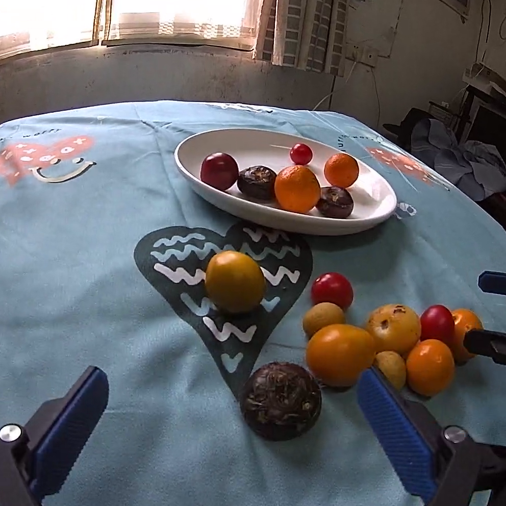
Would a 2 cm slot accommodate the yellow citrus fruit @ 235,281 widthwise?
No
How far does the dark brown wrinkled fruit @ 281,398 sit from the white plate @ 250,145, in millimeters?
I get 360 mm.
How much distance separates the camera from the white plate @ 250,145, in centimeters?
Roughly 40.9 cm from the viewpoint.
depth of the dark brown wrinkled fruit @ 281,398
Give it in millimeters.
Around 144 mm.
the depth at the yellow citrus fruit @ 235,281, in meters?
The depth is 0.191 m.
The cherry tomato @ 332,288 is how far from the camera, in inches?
About 8.1 in.
